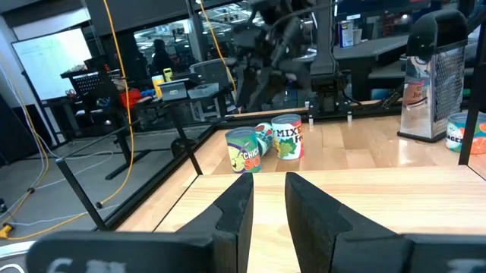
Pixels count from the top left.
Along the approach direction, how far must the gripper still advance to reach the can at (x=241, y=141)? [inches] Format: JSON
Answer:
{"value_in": 14.2}
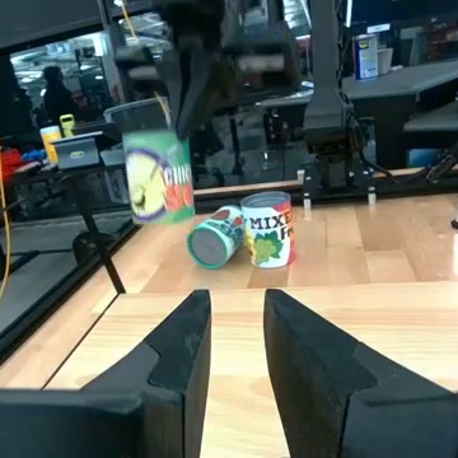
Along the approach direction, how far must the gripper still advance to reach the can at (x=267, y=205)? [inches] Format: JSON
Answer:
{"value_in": 15.8}
